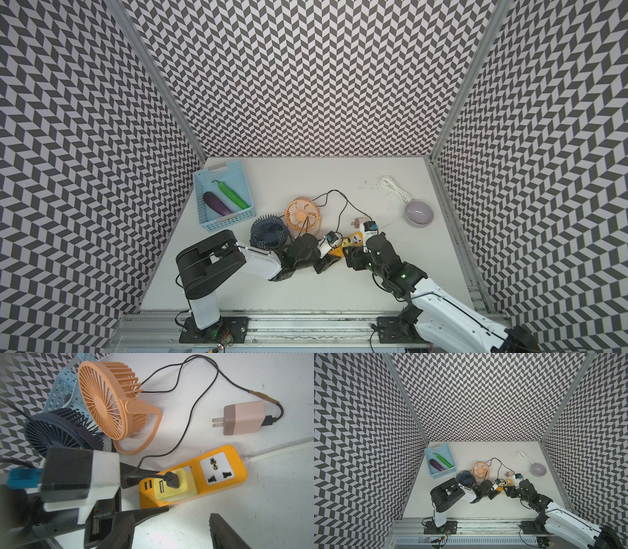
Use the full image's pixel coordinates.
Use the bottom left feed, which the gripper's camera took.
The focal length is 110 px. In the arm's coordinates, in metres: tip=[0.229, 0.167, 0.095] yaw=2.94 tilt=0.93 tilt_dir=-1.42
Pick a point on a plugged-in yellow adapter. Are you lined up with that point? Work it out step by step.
Plugged-in yellow adapter: pixel (178, 490)
Where the gripper would land if lowered vertically: (190, 511)
Gap right in the picture ~ 0.005 m, after correcting for the viewing angle (in raw pixels, the point is left of the landing spot)
Gap up in the picture ~ 0.022 m
Picture right, in the arm's axes = (cos(yaw), sin(yaw)) = (cos(2.94), sin(2.94)) = (-0.980, 0.200)
Picture up, in the arm's axes = (-sin(yaw), cos(yaw)) = (-0.200, -0.980)
Move = gap right * picture right + gap up * picture up = 0.005 * (-0.980, 0.200) + 0.022 * (-0.200, -0.980) = (-0.009, -0.021) m
New position = tip + move = (0.229, 0.167) + (-0.009, -0.021) = (0.220, 0.146) m
Length of the move = sqrt((-0.009)**2 + (-0.021)**2) = 0.023 m
Lined up (within 0.02 m)? 0.023 >= 0.02, so no
